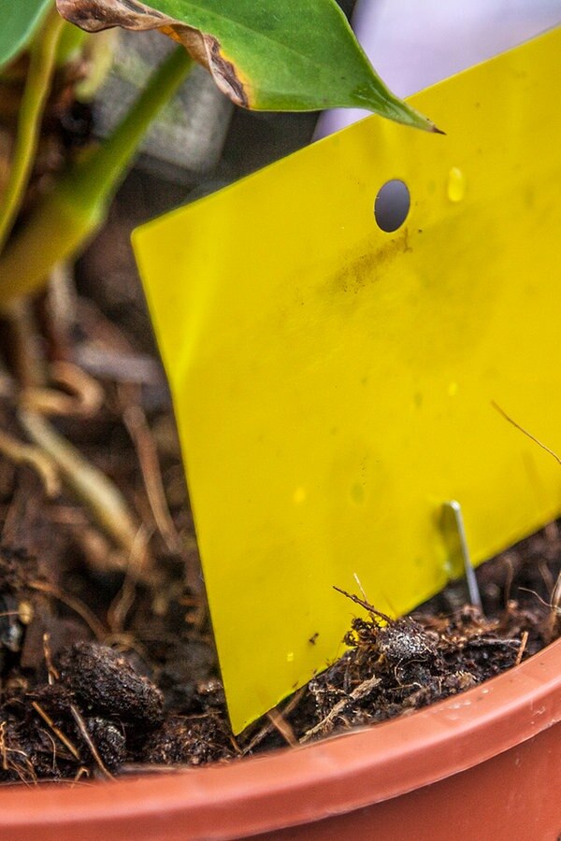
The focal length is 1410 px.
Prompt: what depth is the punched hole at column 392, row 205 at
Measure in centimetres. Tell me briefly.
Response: Roughly 14.5 cm from the viewpoint.

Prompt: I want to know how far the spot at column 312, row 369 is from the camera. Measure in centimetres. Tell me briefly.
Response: 14.2 cm from the camera.

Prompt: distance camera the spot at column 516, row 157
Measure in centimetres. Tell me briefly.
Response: The spot at column 516, row 157 sits about 15.5 cm away.

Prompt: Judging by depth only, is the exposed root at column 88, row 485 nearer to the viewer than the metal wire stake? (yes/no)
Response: no

